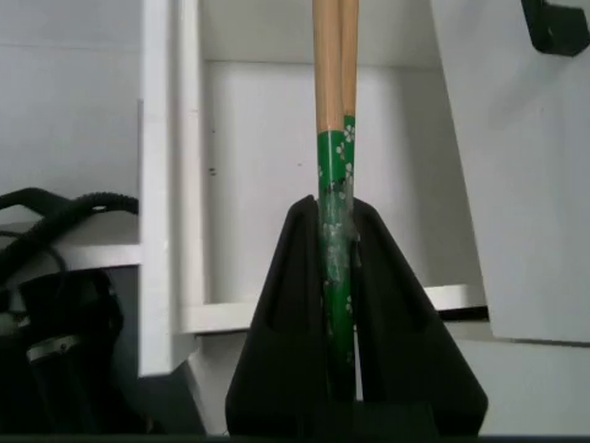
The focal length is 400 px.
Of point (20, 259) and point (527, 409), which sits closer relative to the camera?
point (527, 409)

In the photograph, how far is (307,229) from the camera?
0.10 m

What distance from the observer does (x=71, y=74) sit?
83.1 cm

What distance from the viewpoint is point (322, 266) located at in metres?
0.09

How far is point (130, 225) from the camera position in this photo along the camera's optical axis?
56.3 centimetres

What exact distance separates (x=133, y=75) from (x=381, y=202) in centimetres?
65.2

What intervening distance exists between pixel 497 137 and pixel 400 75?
265 mm

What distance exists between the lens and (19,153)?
786 mm

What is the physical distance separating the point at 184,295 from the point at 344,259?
203 millimetres

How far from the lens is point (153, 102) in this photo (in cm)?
26.1

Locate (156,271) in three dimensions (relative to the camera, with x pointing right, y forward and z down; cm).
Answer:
(-8.4, 24.3, 3.0)

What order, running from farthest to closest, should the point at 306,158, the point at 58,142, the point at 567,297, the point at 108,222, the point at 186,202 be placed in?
1. the point at 58,142
2. the point at 108,222
3. the point at 306,158
4. the point at 186,202
5. the point at 567,297

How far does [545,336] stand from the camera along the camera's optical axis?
8.69 inches

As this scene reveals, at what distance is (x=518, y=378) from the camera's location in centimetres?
24.1

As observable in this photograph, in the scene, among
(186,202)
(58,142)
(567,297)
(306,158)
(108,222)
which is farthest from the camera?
(58,142)

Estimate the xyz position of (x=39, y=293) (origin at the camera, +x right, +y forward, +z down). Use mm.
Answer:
(-333, 525, 94)

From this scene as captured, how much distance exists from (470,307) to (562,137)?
0.462 ft

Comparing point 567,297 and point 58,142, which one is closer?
point 567,297

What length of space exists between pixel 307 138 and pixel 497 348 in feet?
0.95

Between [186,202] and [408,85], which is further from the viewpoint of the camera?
[408,85]

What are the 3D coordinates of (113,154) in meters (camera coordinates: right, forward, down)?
(-0.362, 0.801, -0.133)

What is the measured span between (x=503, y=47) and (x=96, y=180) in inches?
29.63

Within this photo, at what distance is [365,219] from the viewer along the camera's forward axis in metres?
0.10
